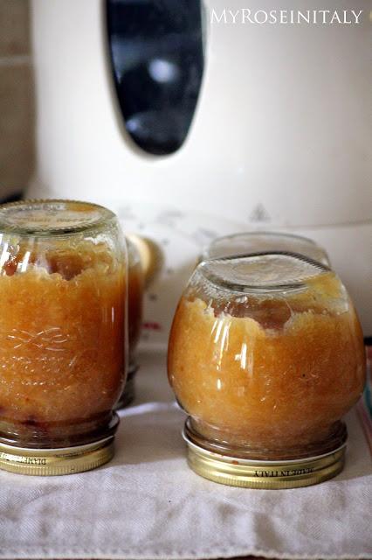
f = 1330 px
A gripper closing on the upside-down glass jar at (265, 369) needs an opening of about 84 mm.
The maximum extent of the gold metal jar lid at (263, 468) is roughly 66 mm.
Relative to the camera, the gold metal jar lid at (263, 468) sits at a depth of 582 mm.
